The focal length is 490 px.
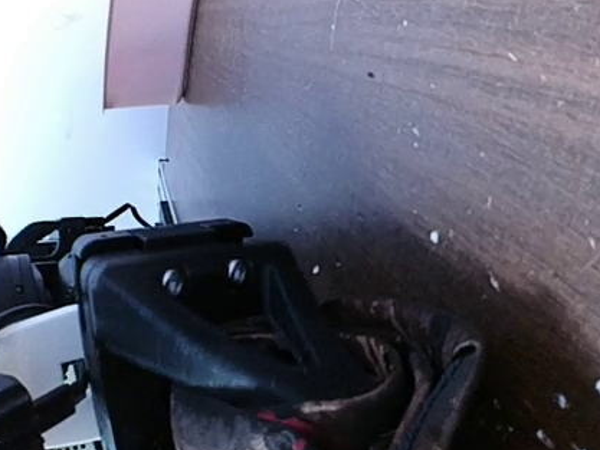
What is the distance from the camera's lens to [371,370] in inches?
4.29

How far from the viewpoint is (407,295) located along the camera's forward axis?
0.405 ft

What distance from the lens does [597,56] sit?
6.8 cm

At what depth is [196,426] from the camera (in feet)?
0.35

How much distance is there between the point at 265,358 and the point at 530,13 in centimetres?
9.1

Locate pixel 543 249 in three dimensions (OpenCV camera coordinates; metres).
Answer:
(0.044, 0.004, 0.081)

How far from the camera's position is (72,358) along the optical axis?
15.8 centimetres

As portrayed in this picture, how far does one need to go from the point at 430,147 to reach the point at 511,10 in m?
0.04

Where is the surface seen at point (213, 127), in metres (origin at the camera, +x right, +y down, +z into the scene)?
(-0.062, -0.070, 0.343)

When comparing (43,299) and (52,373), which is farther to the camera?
(43,299)

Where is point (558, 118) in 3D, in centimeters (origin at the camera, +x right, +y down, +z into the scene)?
(4.5, -2.0, 7.7)

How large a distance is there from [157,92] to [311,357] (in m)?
0.42

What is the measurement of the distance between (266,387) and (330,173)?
0.09 m

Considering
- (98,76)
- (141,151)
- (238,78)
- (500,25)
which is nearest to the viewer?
(500,25)

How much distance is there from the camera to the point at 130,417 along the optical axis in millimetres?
140

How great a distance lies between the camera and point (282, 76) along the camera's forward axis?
0.683 ft

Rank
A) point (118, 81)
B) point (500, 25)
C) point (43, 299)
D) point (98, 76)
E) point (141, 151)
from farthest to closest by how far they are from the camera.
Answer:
point (141, 151) > point (98, 76) > point (118, 81) > point (43, 299) > point (500, 25)

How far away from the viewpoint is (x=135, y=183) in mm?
727

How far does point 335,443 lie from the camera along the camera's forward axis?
0.09 meters

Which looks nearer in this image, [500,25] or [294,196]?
[500,25]

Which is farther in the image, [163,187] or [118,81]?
[163,187]

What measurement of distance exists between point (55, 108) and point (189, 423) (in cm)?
65.1

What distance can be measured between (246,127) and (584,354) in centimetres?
22.0
